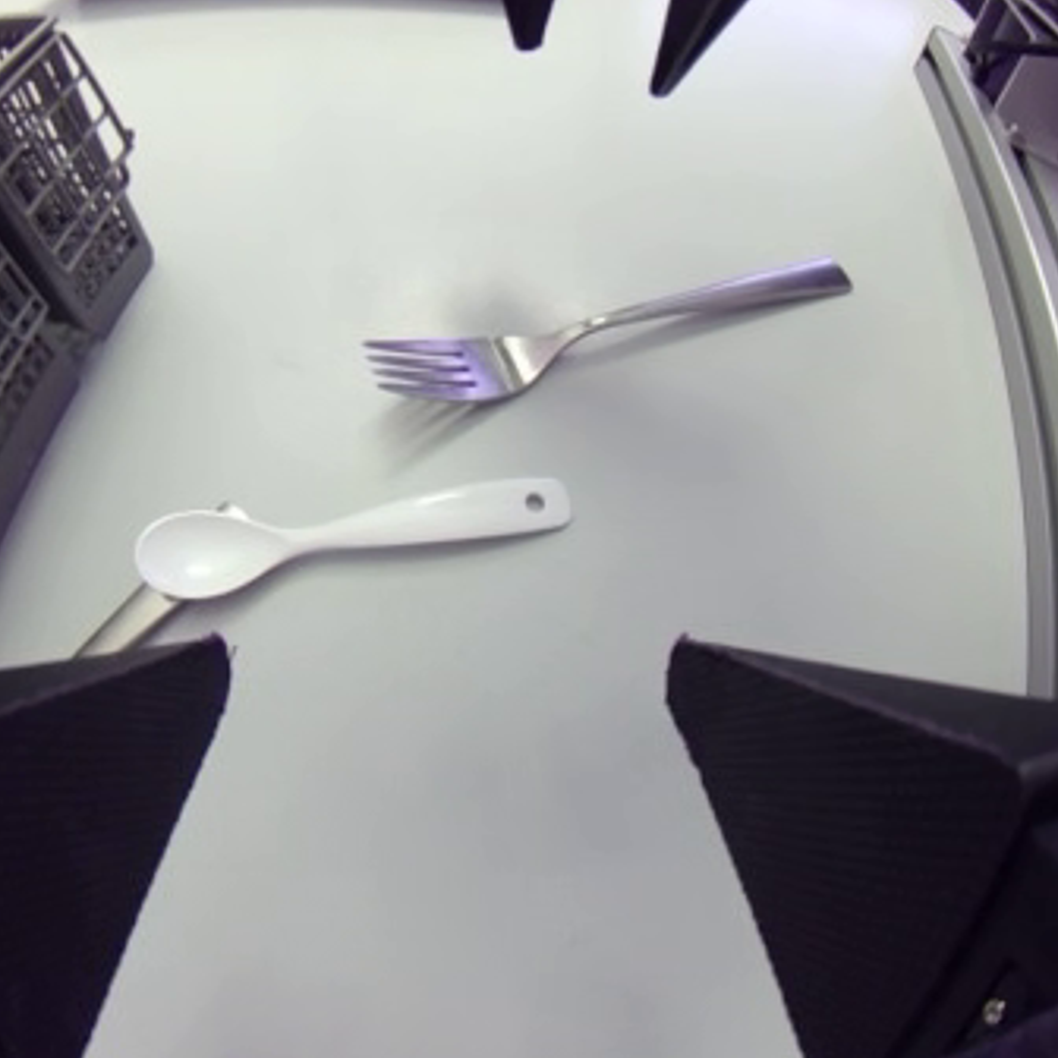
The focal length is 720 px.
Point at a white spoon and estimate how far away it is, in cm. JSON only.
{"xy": [209, 552], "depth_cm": 20.4}
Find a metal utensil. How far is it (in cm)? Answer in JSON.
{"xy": [483, 369], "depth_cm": 23.4}
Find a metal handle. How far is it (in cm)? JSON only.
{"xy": [810, 278], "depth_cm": 25.3}
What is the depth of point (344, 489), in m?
0.22
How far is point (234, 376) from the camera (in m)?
0.24
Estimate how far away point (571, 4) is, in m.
0.34
